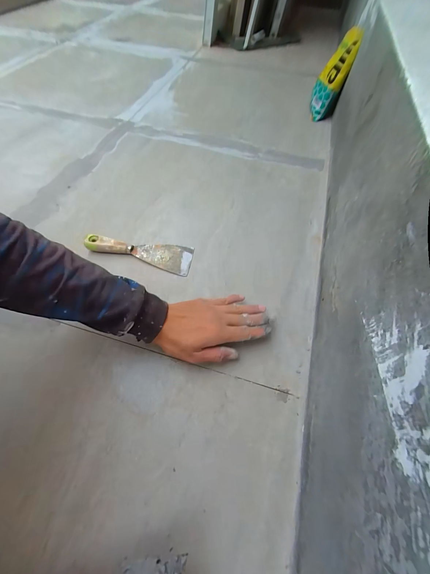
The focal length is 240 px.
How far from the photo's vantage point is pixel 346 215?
376mm

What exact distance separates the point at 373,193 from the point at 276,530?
41.5cm

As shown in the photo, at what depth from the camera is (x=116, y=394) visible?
0.34 m

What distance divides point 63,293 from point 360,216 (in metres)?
0.38

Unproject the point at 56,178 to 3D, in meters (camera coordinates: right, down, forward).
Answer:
(-0.392, -0.268, 0.589)

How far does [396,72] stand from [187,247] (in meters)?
0.41

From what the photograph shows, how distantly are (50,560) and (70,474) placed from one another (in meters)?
0.07

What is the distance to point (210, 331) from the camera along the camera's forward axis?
0.33m

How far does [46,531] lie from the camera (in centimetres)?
26.4

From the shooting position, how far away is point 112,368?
35.3 cm

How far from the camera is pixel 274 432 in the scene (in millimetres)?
318

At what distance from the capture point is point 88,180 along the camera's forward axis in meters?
0.58

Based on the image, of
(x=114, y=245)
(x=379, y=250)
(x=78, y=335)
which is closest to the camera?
(x=379, y=250)

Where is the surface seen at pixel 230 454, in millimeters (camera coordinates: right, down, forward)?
(20, 215, 304)

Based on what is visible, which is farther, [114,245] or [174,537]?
[114,245]

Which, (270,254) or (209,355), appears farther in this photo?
(270,254)

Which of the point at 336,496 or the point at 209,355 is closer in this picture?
the point at 336,496

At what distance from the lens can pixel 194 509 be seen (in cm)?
27.6

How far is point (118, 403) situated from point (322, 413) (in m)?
0.27

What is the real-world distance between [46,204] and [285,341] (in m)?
0.58

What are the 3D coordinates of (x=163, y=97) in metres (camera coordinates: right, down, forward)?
(-0.178, -0.661, 0.829)

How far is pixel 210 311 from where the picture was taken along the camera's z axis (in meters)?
0.35

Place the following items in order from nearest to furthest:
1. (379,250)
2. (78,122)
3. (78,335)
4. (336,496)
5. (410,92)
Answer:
1. (336,496)
2. (379,250)
3. (410,92)
4. (78,335)
5. (78,122)
